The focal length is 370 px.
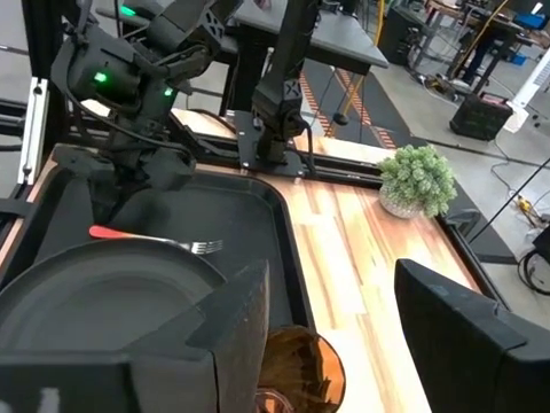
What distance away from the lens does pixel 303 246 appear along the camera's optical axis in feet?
1.980

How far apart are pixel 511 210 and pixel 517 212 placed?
0.153 feet

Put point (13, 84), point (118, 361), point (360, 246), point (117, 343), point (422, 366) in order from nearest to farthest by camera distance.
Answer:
point (118, 361), point (422, 366), point (117, 343), point (360, 246), point (13, 84)

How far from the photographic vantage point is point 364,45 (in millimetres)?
1155

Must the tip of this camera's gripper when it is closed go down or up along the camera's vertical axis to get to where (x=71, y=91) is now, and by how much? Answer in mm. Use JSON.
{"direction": "up", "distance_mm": 137}

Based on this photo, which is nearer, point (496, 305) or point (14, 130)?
point (496, 305)

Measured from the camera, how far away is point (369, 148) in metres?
0.923

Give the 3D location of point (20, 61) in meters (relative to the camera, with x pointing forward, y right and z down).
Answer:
(2.454, -1.598, -0.913)

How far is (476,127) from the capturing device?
3.661 metres

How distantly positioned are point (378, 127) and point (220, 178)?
282.4cm

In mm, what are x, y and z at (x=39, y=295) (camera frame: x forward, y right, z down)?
(413, -251, 95)

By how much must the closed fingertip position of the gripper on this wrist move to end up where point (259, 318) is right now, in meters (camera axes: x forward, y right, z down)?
(-0.022, -0.022, 0.006)

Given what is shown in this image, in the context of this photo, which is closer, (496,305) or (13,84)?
(496,305)

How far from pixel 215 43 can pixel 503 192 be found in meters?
3.256

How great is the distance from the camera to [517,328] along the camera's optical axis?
0.063 m

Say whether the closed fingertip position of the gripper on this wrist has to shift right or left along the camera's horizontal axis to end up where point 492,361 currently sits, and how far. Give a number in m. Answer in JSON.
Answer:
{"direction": "right", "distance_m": 0.018}

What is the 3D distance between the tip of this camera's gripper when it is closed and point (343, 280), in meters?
0.481

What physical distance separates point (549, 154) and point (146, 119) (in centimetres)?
495.8

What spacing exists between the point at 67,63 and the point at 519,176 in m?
3.886

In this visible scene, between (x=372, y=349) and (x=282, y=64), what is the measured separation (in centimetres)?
44.6

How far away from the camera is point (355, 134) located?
2.958m

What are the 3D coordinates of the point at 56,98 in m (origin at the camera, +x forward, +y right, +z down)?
(0.594, -0.333, -0.166)

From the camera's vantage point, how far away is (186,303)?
462 mm

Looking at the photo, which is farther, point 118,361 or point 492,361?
point 492,361

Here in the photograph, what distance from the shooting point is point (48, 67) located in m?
0.561

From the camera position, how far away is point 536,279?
2.159 meters

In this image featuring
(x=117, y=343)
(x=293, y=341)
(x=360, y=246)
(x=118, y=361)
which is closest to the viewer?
(x=118, y=361)
